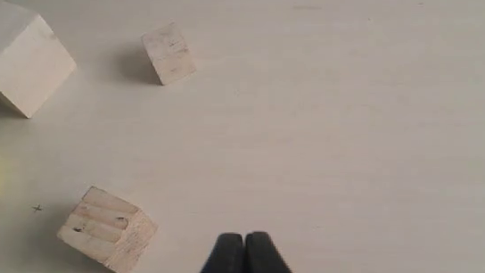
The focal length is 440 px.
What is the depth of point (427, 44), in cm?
44.7
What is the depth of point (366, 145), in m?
0.401
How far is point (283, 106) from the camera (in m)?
0.436
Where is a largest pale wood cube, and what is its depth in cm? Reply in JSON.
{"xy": [12, 53], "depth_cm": 43.0}
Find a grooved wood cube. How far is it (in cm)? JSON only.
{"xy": [108, 228], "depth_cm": 34.7}
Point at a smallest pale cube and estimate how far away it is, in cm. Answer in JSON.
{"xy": [169, 53], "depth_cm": 44.3}
